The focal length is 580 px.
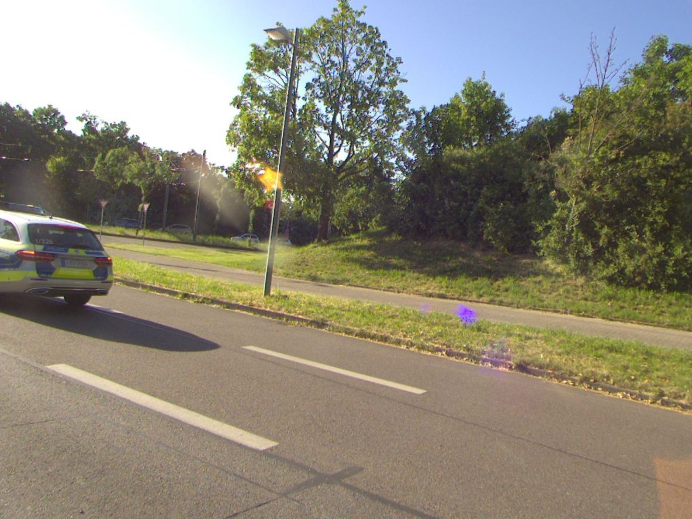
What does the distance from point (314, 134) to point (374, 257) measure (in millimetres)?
5977

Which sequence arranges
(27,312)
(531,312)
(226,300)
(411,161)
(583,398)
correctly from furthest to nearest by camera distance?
(411,161) → (531,312) → (226,300) → (27,312) → (583,398)

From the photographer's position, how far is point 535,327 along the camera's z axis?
12537 millimetres

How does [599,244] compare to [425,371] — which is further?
[599,244]

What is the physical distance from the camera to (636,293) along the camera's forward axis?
16.8 metres

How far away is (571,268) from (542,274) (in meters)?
0.90

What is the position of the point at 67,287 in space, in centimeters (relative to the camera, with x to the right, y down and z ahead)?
(-413, 40, 855)

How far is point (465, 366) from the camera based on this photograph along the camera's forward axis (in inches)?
364

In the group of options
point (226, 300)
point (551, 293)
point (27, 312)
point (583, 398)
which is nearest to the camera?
point (583, 398)

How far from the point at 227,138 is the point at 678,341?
20408 millimetres

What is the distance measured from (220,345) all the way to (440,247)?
1544cm

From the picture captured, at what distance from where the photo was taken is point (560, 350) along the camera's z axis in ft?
32.5

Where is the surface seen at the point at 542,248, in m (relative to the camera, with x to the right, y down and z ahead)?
(6.94, -0.38, 20.36)

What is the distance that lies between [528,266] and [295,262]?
33.5 ft

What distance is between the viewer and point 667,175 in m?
18.2

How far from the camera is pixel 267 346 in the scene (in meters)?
8.87

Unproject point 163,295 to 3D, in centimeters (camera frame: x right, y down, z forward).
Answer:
(-441, 84, 1395)

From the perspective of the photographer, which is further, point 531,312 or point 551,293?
point 551,293

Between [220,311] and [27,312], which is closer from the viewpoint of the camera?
[27,312]

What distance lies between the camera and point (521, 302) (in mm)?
16576

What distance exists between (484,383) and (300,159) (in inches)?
682

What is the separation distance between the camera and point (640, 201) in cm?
1848

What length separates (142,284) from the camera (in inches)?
576
